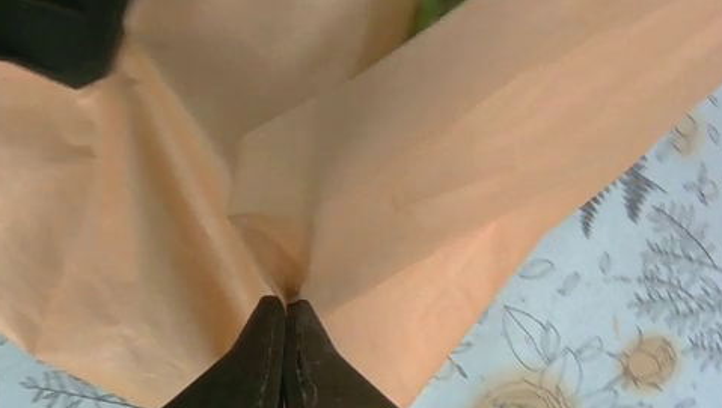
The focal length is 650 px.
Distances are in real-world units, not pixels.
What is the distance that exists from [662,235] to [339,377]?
180 millimetres

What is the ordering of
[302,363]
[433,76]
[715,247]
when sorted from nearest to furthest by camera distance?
[302,363] < [433,76] < [715,247]

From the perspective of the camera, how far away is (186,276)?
0.18 m

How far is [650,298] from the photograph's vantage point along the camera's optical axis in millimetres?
238

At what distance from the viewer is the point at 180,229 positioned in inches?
7.09

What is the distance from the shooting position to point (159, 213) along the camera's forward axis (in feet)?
0.59

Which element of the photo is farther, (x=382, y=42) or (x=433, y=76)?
(x=382, y=42)

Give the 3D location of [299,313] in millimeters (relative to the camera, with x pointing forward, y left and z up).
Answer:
(131, 13, -22)

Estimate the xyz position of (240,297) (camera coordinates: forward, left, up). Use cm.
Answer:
(18.0, 3.4, -2.6)

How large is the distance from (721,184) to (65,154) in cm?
22.3

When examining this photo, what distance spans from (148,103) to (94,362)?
0.246 ft

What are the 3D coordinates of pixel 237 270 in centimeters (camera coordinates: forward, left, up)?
(17.8, 3.5, -1.9)

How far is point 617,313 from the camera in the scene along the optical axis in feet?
0.77

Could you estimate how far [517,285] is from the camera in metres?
0.22

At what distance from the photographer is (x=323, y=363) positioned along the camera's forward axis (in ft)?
0.33

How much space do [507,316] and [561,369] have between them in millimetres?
28

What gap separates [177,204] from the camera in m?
0.18

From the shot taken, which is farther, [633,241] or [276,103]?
[633,241]

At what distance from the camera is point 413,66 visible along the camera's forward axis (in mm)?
161

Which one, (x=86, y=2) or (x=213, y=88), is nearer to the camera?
(x=86, y=2)

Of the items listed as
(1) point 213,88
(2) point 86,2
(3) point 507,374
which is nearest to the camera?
(2) point 86,2

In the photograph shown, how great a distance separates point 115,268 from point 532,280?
13.5cm

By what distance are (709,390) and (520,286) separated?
0.279 ft
